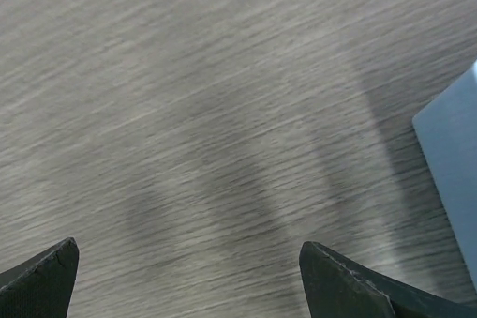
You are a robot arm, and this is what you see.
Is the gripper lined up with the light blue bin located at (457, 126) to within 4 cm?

no

